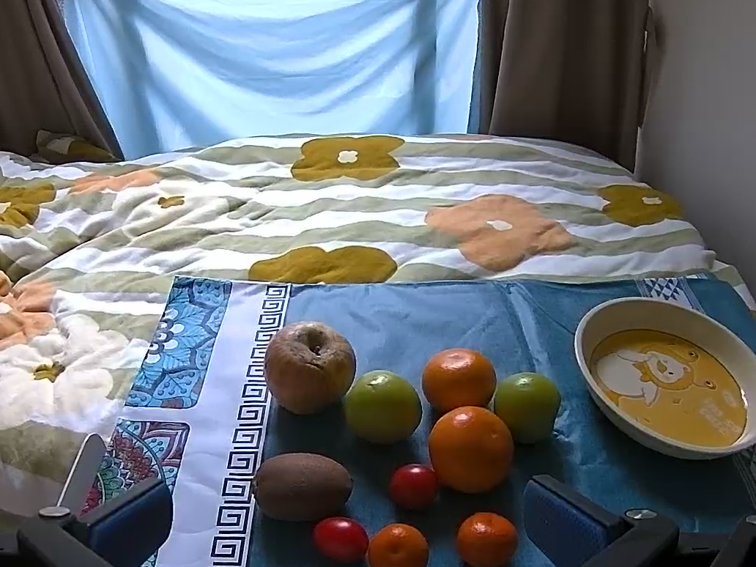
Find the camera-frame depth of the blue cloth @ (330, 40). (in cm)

150.9

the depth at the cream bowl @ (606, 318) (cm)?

48.6

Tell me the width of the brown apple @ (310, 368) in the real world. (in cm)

6.9

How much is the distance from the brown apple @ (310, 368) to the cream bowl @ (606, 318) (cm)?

29.3

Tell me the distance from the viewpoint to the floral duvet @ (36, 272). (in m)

1.019

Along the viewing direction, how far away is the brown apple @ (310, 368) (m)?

0.404

